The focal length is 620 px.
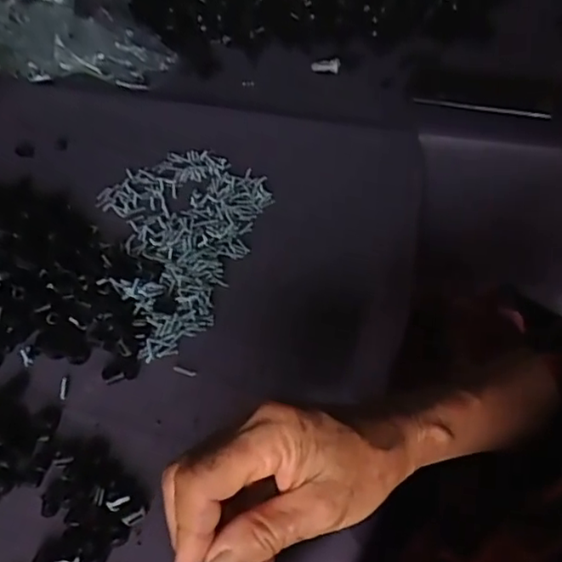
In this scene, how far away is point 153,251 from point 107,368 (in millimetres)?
121

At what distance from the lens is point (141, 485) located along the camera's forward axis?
1.298 ft

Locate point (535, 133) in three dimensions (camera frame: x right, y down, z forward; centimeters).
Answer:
(26.5, -15.3, 62.9)

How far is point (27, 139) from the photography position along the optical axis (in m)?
0.675

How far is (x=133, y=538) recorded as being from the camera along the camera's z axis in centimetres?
37.3

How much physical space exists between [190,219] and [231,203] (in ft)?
0.130

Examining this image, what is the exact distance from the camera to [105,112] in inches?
27.46

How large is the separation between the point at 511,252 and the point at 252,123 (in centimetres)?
35.8

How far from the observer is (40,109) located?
72.4 centimetres

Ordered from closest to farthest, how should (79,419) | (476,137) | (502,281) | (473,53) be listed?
(79,419)
(476,137)
(473,53)
(502,281)

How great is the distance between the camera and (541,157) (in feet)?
2.039

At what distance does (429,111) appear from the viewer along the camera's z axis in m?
0.659

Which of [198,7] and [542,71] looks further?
[198,7]

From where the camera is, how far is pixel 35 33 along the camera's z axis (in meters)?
0.816

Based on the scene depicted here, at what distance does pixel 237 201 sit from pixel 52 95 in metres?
0.303

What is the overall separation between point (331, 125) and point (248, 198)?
0.142 meters

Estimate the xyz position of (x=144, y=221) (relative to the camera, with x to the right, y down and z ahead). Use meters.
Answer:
(-0.118, -0.051, 0.575)

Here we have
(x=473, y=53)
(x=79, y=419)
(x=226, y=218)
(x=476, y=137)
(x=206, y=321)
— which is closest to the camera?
(x=79, y=419)

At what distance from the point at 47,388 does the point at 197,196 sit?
22.0 cm

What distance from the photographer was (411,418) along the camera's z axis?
0.297 metres

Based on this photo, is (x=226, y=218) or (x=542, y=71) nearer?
(x=226, y=218)

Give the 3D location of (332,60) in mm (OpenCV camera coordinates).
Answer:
(63, -259, 752)

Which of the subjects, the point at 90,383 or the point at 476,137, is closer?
the point at 90,383
